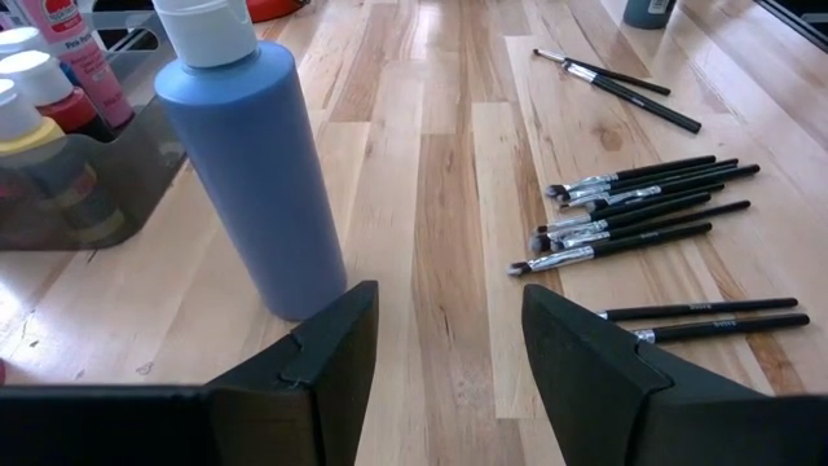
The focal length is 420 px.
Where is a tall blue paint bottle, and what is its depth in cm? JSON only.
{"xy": [228, 91], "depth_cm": 13.8}
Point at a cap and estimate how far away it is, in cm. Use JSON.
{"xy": [208, 25], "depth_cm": 13.0}
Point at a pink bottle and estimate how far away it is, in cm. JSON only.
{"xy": [75, 44], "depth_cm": 29.6}
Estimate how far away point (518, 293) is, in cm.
24.2
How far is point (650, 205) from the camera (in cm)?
28.0
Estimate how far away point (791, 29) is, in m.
0.47
